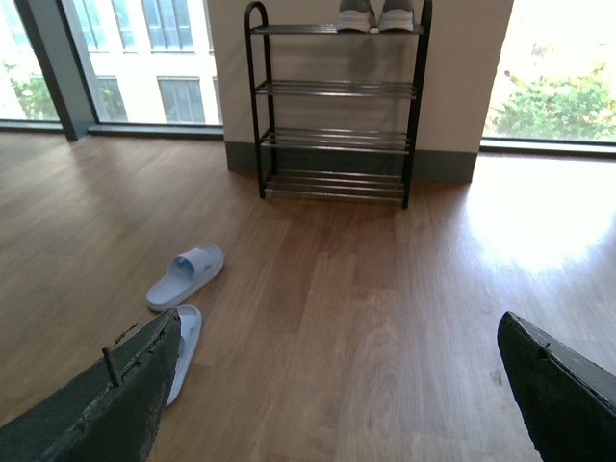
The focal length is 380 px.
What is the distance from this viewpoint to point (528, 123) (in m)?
1.648

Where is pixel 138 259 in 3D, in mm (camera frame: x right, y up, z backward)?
(-449, -64, -1010)

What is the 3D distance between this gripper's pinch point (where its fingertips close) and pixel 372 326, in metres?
0.740

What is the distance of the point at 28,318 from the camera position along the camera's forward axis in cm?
83.5

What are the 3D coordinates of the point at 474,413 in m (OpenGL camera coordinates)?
(0.284, -0.303, -0.646)

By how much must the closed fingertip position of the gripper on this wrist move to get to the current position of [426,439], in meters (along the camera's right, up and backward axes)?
(0.183, -0.305, -0.509)

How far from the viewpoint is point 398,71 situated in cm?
119.5

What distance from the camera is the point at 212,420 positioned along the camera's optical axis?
64.4 centimetres

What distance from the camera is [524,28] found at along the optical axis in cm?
146.1

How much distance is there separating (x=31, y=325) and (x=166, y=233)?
40.2 centimetres

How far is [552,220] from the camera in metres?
1.171

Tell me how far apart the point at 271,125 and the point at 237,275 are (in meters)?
0.649

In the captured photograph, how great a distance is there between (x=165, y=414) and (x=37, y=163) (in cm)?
137.5

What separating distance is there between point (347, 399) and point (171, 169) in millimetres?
1160

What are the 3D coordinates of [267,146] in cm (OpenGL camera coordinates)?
(-14.9, 32.2, -139.7)

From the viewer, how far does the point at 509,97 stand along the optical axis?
160.8 cm

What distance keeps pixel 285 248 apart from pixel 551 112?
1.352m

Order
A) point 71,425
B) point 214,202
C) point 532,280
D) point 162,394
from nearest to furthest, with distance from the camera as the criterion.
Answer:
point 71,425
point 162,394
point 532,280
point 214,202

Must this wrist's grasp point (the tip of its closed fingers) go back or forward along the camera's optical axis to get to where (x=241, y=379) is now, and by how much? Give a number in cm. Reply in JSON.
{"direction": "forward", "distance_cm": 60.6}

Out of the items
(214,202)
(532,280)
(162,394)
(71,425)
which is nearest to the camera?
(71,425)

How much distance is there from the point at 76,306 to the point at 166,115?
4.192 feet

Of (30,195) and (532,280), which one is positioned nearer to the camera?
(532,280)

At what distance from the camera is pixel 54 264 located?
3.251 ft

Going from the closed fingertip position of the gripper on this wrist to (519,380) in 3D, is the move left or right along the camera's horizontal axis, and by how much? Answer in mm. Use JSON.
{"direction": "right", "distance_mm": 42}

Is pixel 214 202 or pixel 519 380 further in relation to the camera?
pixel 214 202

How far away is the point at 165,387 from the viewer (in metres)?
0.089

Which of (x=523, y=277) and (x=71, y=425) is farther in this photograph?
(x=523, y=277)
